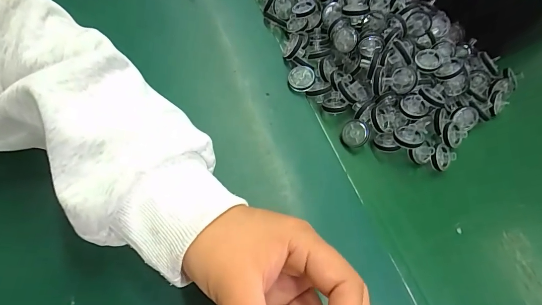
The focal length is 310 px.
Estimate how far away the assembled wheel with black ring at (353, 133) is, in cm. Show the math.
Endpoints: (340, 134), (370, 134)
True span ≈ 2.7 cm
Apparent span = 370 − 340 = 30 px
Depth = focal length × true span ÷ apparent span = 310 × 2.7 ÷ 30 = 27.9 cm
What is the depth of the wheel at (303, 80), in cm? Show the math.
Endpoints: (287, 79), (315, 79)
True span ≈ 2.7 cm
Apparent span = 315 − 287 = 28 px
Depth = focal length × true span ÷ apparent span = 310 × 2.7 ÷ 28 = 29.9 cm
